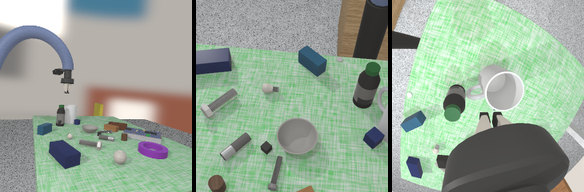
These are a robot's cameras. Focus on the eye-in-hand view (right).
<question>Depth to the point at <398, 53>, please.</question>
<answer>98.0 centimeters</answer>
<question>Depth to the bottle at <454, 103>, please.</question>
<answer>21.2 centimeters</answer>
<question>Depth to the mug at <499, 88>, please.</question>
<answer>32.4 centimeters</answer>
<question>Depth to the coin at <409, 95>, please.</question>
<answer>28.4 centimeters</answer>
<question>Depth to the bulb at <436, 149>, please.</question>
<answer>35.0 centimeters</answer>
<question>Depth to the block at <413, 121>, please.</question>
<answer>27.6 centimeters</answer>
